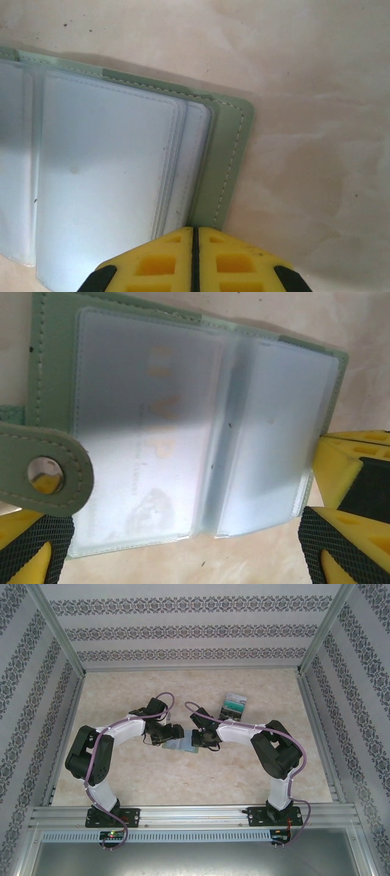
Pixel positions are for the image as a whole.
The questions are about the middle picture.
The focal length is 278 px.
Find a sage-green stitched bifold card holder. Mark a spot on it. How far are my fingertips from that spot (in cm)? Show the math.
Where the fingertips would meet: pixel (186, 518), depth ≈ 9.4 cm
Sage-green stitched bifold card holder: pixel (52, 352), depth ≈ 8.9 cm
Forward = object depth - fingertip depth = 8.9 - 9.4 = -0.5 cm
Right of the fingertips ≈ -4.4 cm
Down from the fingertips ≈ -5.5 cm
Total distance = sqrt(forward^2 + right^2 + down^2) = sqrt((-0.5)^2 + (-4.4)^2 + (-5.5)^2) = 7.1 cm
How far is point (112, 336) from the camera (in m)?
0.095
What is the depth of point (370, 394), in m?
0.182
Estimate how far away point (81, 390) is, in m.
0.095
